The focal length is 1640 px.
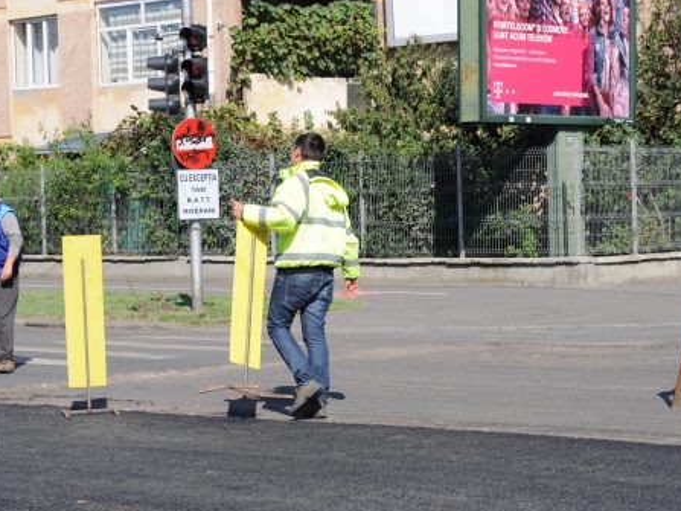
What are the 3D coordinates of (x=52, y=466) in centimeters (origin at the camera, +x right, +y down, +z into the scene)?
(-167, 122, 954)

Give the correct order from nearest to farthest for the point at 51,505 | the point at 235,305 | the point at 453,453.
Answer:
the point at 51,505 → the point at 453,453 → the point at 235,305

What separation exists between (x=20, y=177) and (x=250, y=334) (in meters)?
22.8

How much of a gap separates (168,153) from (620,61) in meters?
9.55

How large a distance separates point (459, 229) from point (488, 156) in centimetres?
137

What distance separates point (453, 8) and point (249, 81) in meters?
5.03

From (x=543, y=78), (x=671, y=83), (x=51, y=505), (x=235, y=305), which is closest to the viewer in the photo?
(x=51, y=505)

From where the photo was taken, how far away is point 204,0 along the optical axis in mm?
34910

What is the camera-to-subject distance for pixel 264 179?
1207 inches

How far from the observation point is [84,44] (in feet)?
124

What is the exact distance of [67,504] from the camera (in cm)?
827

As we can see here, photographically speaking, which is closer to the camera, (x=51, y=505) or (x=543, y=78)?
(x=51, y=505)

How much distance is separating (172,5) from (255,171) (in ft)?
21.4

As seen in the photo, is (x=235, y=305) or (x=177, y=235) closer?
(x=235, y=305)

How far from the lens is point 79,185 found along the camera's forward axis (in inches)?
1317

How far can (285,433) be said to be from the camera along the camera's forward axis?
10.8 metres

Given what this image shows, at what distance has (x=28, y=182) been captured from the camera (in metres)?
34.5

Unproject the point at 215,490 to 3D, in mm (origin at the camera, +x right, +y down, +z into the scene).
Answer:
(-655, 1229, 8611)

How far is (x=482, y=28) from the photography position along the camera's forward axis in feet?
81.3

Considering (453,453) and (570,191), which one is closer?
(453,453)

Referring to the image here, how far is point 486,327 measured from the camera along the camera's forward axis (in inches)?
802

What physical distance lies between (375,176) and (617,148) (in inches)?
171

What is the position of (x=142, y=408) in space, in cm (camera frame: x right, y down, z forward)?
(-149, 115, 1236)
